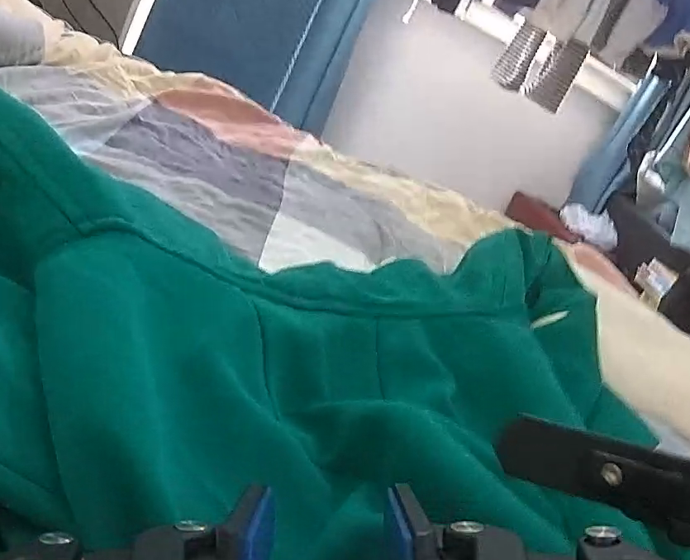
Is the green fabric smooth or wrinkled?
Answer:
The green fabric is wrinkled.
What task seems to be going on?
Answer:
Handling a garment on a bed
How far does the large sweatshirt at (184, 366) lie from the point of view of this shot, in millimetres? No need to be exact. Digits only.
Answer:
218
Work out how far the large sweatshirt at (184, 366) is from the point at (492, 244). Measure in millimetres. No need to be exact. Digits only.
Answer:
255
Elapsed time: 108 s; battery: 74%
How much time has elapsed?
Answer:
108 s
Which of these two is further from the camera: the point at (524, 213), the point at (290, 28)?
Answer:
point at (524, 213)
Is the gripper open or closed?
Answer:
Open
